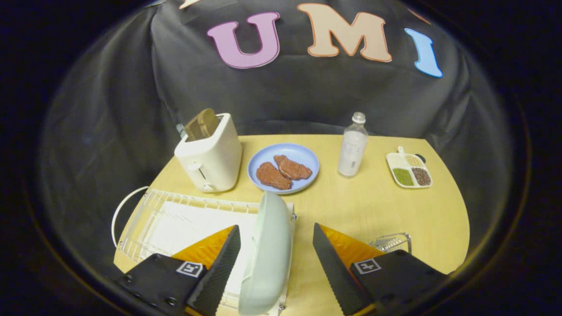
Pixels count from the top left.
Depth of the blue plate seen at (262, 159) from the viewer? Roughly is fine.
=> 503 mm
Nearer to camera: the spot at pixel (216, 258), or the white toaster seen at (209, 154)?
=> The spot at pixel (216, 258)
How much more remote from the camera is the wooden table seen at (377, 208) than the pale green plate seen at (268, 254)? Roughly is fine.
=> 222 mm
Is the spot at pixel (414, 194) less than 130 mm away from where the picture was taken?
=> Nope
